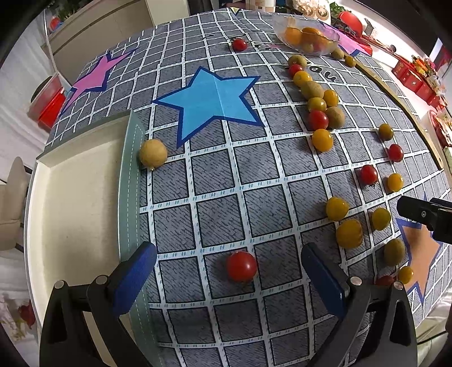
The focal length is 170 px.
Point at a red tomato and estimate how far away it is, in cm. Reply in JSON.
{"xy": [241, 266], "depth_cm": 10.9}
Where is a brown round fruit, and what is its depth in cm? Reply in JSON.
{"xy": [153, 154], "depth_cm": 13.5}
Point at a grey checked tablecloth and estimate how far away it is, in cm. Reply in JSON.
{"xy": [220, 198], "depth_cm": 14.1}
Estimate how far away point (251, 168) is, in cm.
14.6
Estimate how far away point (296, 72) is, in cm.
17.0
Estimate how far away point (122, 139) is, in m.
0.167
